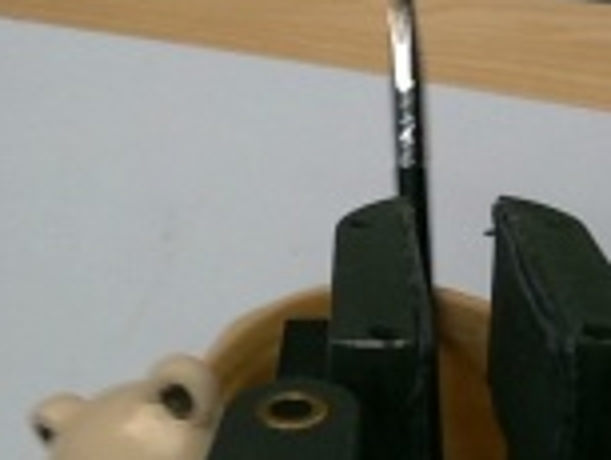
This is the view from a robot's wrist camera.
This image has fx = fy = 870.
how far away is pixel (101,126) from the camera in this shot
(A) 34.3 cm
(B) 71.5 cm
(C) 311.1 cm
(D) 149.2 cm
(A) 34.3 cm
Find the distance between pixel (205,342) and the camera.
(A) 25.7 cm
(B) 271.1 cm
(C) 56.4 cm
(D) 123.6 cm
(A) 25.7 cm
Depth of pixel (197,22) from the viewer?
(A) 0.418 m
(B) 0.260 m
(A) 0.418 m
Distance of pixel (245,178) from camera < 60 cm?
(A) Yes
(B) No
(A) Yes
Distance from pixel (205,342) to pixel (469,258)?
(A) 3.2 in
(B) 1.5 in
(A) 3.2 in
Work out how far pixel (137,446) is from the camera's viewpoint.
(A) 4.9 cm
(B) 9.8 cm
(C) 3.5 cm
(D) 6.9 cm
(B) 9.8 cm
